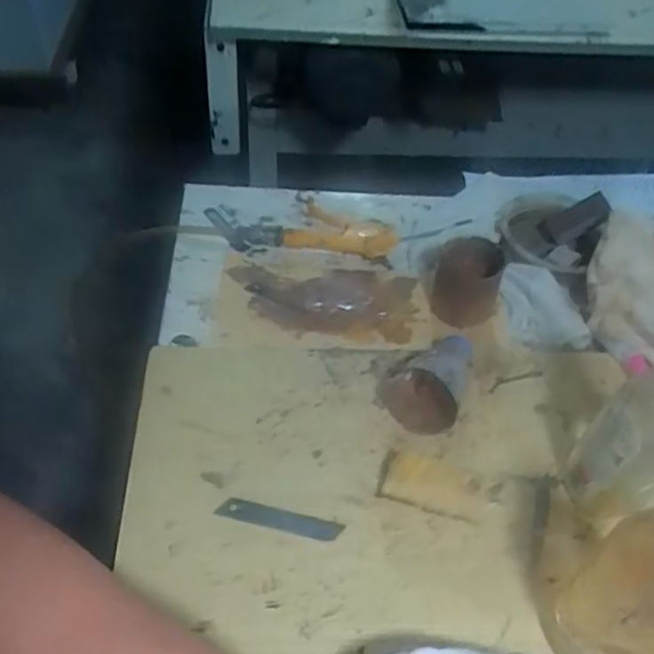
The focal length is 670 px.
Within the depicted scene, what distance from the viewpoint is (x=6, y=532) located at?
1.148ft

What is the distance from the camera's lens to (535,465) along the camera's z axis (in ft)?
1.936

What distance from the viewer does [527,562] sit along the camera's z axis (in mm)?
535

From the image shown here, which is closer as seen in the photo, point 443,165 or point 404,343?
point 404,343

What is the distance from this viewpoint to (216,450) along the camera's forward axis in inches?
22.59

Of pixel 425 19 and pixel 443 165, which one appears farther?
pixel 443 165

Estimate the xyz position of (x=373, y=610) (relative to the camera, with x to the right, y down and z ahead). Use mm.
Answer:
(35, 211, 501)

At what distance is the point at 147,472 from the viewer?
55.7cm

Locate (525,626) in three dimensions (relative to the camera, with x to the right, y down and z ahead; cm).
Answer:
(14.7, 22.2, 49.9)

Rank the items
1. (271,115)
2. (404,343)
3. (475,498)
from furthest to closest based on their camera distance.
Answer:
(271,115) > (404,343) > (475,498)

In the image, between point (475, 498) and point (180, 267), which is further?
point (180, 267)

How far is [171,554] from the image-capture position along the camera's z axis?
517 mm

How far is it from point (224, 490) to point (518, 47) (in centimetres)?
87.7

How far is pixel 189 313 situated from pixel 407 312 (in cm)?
22.6

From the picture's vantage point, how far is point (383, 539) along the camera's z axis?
538 millimetres

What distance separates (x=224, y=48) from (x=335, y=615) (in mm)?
884

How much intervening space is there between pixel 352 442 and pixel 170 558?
17.9 centimetres

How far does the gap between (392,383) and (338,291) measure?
13.8cm

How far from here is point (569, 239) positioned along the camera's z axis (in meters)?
0.770

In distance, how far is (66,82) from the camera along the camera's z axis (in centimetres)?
241.4

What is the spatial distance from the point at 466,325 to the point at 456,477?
7.97 inches

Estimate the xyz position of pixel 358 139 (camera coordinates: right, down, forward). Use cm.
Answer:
(7.1, -42.4, 152.0)

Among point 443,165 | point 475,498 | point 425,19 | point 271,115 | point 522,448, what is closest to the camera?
point 475,498
